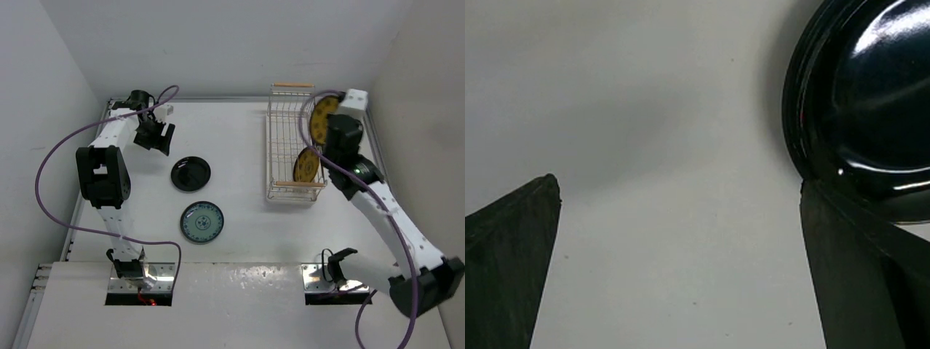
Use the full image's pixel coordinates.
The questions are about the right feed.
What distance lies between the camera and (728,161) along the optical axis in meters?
0.249

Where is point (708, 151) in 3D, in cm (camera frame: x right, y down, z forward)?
(0.6, -1.2, 24.5)

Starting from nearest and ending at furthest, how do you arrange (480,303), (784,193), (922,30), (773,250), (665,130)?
(480,303) < (922,30) < (665,130) < (784,193) < (773,250)

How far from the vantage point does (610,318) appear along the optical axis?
0.311 metres

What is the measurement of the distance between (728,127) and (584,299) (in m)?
0.142

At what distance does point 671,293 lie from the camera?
30.2 cm

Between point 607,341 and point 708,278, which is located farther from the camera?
point 607,341

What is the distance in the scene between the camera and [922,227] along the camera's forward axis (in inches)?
11.17

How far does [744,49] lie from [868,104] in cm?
6.4

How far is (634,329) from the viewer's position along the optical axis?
319mm

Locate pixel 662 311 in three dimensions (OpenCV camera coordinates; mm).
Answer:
(-22, 84, 311)

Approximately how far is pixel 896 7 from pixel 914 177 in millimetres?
93

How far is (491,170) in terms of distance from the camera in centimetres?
24.2

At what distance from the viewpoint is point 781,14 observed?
20.7cm

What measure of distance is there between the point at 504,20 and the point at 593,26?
0.121ft

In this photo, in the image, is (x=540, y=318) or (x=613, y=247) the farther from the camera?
(x=540, y=318)

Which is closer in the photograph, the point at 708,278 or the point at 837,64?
the point at 837,64

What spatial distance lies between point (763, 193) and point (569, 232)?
0.107 metres

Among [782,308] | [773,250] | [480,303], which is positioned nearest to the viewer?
[480,303]

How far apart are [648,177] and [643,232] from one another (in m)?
0.037

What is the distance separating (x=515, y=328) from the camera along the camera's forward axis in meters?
0.119

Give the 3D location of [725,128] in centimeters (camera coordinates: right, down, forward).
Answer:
(1.3, -2.2, 23.8)

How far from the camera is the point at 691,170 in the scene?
9.87 inches
